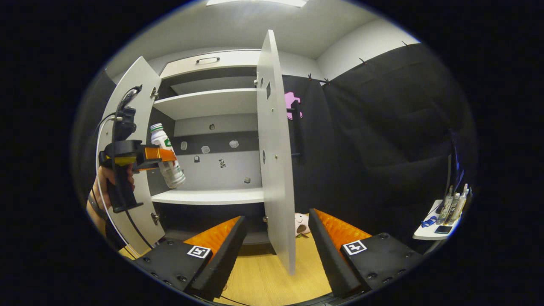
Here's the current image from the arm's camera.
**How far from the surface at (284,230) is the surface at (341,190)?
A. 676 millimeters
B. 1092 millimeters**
B.

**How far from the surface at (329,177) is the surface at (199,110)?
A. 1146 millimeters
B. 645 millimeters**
A.

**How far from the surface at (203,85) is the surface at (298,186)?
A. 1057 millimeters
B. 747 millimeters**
A.

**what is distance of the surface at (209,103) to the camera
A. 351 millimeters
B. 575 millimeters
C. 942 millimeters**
B.

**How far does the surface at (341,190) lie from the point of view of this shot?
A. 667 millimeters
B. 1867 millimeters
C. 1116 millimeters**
C.

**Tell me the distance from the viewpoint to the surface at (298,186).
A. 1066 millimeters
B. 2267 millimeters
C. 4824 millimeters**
A.

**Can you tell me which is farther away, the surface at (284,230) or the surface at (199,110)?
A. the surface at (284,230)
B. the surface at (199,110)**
B.

